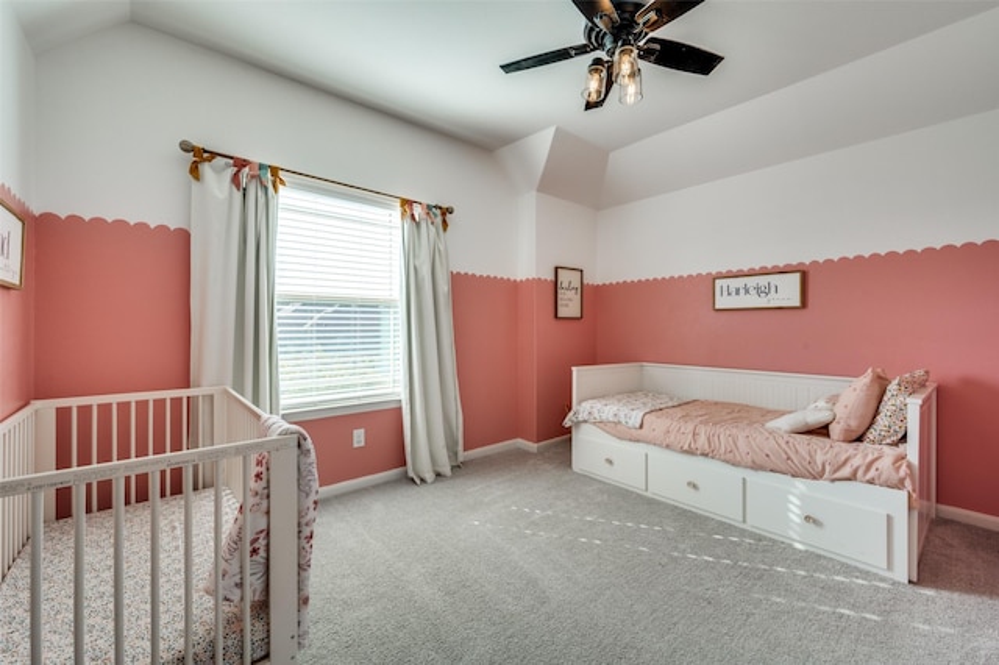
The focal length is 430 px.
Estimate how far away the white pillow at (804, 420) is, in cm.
231.1
